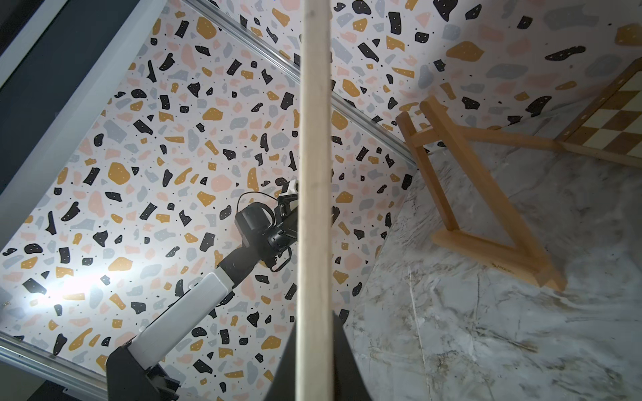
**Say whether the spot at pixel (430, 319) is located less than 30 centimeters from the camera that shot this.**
No.

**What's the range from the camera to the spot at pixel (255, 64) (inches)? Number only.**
29.3

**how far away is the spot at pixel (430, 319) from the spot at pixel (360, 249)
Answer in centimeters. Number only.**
37.0

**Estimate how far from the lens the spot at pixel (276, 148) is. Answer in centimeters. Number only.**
75.0

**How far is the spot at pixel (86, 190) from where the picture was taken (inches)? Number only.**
25.8

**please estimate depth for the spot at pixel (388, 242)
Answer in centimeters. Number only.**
68.8

